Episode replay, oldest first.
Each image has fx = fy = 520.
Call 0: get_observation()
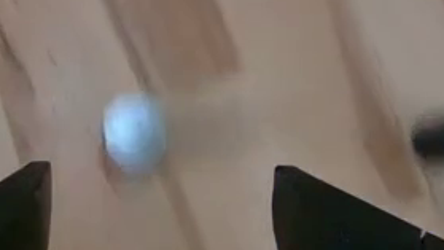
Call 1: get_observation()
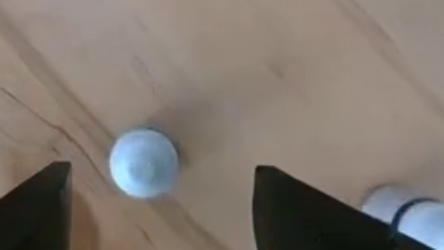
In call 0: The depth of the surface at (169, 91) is nineteen centimetres.
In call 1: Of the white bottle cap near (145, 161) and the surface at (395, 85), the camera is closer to the white bottle cap near (145, 161).
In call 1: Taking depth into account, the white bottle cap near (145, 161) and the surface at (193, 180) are four centimetres apart.
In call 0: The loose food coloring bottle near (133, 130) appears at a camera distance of fourteen centimetres.
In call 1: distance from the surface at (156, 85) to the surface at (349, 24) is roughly six centimetres
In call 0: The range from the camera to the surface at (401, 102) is twenty-one centimetres.
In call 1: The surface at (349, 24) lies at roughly seventeen centimetres from the camera.
